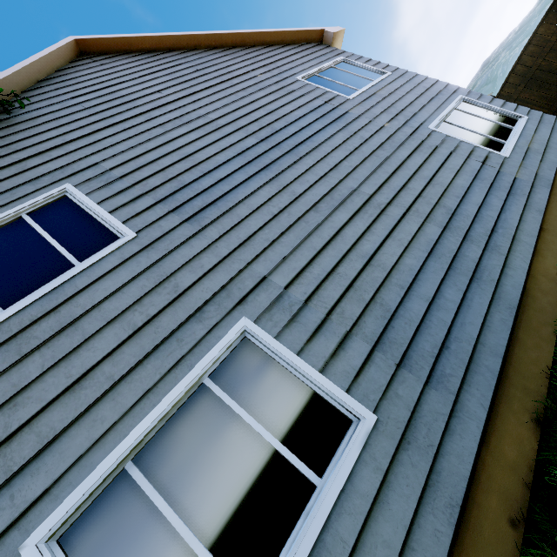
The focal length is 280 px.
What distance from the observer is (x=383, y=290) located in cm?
293

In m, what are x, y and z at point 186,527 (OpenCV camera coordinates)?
(-0.59, 1.59, 1.78)

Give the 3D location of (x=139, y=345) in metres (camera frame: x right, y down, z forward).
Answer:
(-1.20, 0.58, 2.41)

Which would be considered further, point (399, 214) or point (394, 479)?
point (399, 214)

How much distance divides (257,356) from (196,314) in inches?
27.5

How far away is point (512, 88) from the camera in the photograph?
795 cm

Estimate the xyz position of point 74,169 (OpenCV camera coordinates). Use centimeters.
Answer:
(-275, -147, 375)

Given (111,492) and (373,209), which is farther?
(373,209)

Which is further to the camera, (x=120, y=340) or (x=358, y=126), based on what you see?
(x=358, y=126)

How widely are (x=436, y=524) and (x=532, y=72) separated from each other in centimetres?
1084

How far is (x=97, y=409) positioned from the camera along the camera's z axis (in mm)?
2113

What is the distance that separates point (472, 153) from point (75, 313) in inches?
238

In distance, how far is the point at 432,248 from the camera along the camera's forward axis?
333 centimetres

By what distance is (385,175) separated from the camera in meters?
4.12

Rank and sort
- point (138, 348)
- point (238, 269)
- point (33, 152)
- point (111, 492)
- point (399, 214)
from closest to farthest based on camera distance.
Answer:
point (111, 492), point (138, 348), point (238, 269), point (399, 214), point (33, 152)

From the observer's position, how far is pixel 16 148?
392cm

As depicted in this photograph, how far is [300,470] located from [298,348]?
89 centimetres

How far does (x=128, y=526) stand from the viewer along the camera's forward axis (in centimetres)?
178

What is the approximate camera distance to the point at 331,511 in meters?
1.85

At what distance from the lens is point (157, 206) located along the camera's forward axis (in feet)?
11.3

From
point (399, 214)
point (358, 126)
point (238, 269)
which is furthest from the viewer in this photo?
point (358, 126)

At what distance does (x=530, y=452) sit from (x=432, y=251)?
2.03 m

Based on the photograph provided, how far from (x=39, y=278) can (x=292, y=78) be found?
6.02m
